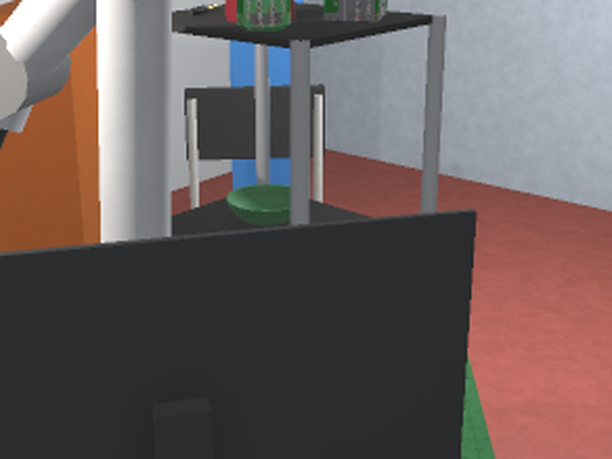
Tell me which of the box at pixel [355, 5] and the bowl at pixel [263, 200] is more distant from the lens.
The bowl
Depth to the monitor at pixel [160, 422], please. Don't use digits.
Eighty-five centimetres
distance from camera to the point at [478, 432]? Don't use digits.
One hundred thirty-three centimetres
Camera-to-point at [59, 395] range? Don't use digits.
Eighty-four centimetres
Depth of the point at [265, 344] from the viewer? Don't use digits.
Eighty-eight centimetres
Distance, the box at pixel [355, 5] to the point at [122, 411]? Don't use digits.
Fifty-five centimetres
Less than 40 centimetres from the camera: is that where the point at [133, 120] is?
Nope
